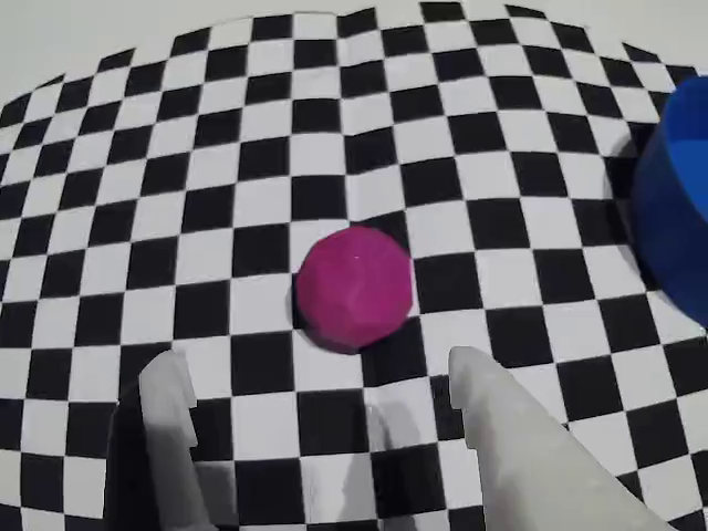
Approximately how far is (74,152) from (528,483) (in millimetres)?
235

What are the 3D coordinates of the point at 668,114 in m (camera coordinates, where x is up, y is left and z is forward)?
(0.054, -0.099, 0.195)

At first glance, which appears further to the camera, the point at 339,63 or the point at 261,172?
the point at 339,63

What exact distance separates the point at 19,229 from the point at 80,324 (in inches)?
2.47

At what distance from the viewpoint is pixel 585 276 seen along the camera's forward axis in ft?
0.65

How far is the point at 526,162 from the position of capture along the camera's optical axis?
21.6cm

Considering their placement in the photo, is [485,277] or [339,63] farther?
[339,63]

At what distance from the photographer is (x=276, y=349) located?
0.18m

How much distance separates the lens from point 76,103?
0.24 meters

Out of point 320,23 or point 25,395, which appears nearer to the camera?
point 25,395

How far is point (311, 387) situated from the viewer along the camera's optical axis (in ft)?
0.58

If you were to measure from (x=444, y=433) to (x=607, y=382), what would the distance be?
0.182ft

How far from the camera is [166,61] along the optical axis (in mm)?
253

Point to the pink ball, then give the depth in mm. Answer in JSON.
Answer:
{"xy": [355, 288], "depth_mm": 160}

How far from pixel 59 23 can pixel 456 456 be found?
0.32m

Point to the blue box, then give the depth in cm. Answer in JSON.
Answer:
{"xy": [675, 209], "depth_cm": 17.5}

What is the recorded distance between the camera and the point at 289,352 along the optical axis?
7.13 inches

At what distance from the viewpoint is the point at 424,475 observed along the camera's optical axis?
0.530 feet

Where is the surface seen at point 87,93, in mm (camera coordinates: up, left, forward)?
(81, 150, 246)
